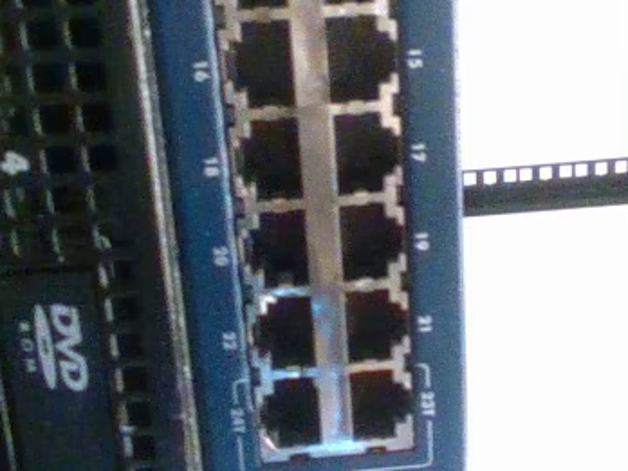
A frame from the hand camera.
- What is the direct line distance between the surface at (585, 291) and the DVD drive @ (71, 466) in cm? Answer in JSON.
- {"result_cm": 274.1}
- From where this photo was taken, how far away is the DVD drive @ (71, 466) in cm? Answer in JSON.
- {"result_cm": 16.8}
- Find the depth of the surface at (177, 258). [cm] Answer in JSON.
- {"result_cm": 17.0}
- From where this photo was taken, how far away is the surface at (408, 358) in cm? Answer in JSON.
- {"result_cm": 17.7}
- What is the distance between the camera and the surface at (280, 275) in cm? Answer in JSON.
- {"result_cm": 17.3}
